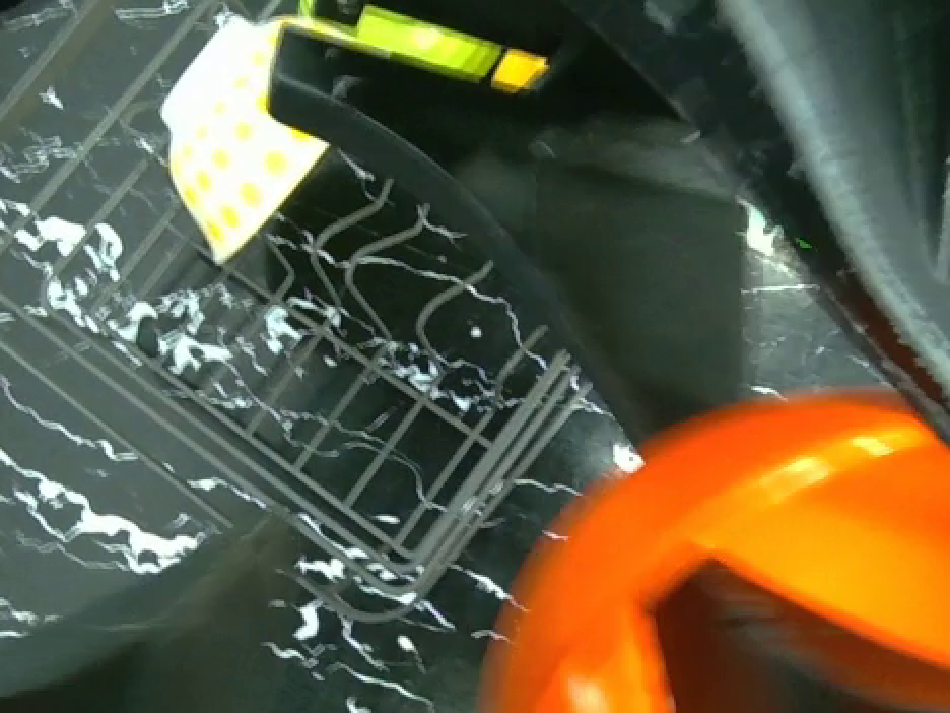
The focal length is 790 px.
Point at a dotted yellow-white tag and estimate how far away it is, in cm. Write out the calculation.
Location: (238, 163)
Edges: (221, 29), (262, 226)
Size in the image = sqrt((262 - 221)**2 + (226 - 29)**2) = 201 px
Actual size ~ 8.0 cm
Depth = focal length * actual size / size in the image = 790 * 8.0 / 201 = 31.4 cm
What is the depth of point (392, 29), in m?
0.15
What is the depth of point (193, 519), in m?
0.39
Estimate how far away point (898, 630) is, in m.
0.14
